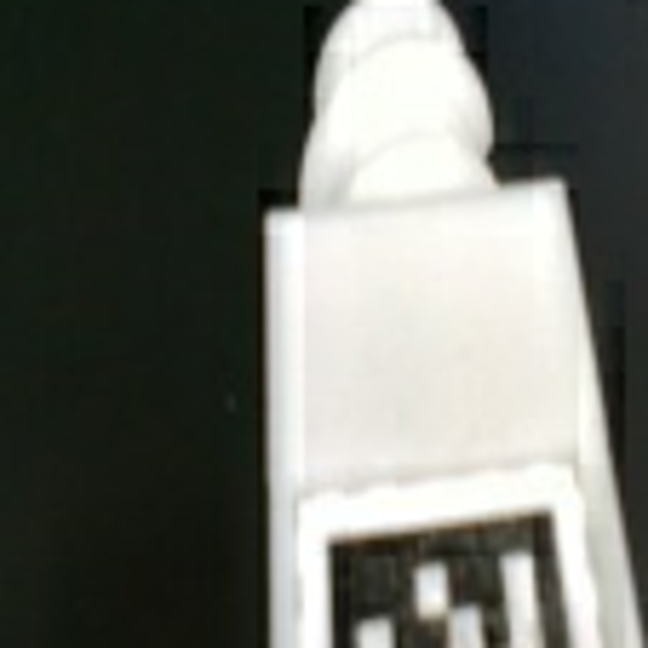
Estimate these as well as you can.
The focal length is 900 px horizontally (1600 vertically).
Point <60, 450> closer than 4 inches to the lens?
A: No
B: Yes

A: No

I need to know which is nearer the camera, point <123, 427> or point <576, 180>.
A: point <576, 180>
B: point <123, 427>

B: point <123, 427>

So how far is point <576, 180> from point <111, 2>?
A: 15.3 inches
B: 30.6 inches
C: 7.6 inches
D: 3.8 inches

D: 3.8 inches

